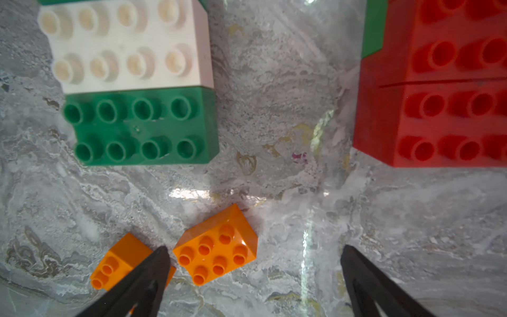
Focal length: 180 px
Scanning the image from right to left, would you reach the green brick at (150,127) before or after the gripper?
after
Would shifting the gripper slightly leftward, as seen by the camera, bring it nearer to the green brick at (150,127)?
yes
